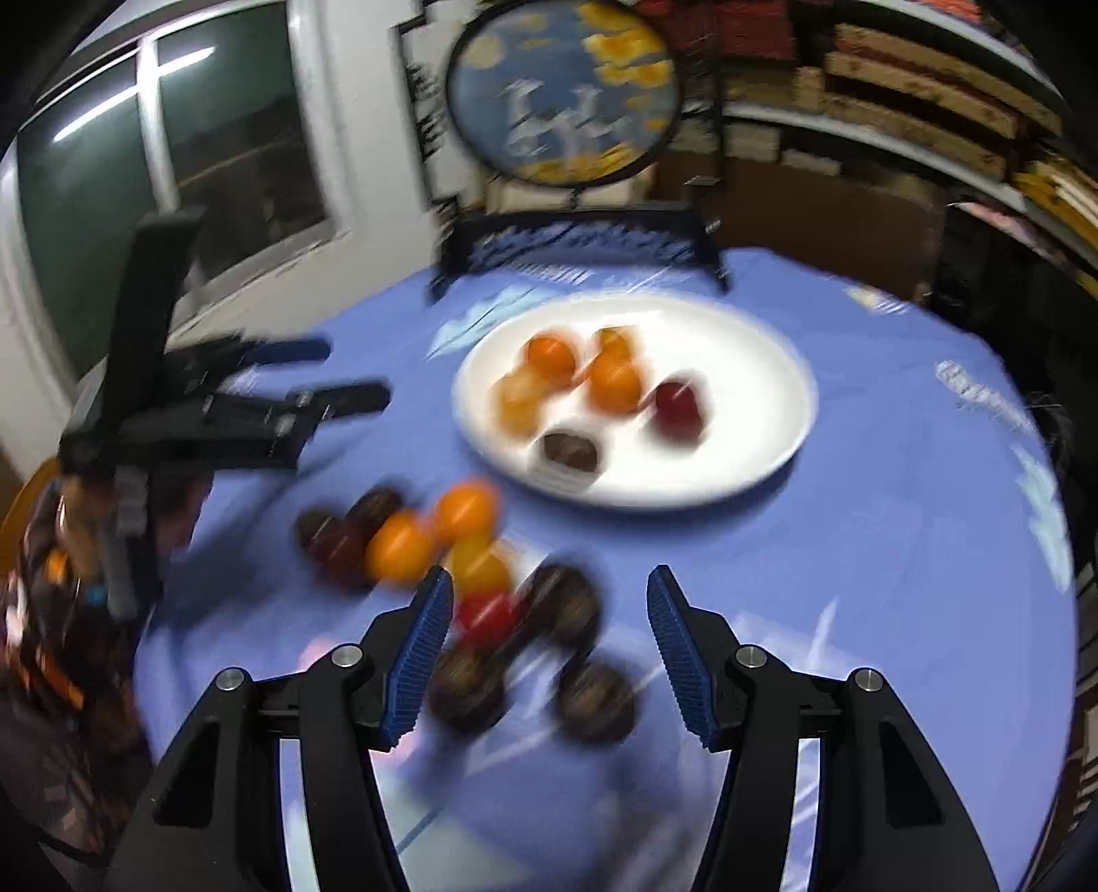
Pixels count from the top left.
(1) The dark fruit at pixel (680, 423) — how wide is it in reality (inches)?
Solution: about 1.1 inches
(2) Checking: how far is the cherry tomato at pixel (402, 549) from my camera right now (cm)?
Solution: about 20.1 centimetres
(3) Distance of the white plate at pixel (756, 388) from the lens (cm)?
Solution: about 29.4 centimetres
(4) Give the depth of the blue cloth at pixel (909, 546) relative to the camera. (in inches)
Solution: about 7.4 inches
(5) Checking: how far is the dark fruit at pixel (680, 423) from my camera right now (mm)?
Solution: about 246 millimetres
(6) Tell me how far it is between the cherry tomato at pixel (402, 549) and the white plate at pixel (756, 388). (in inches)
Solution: about 10.6 inches
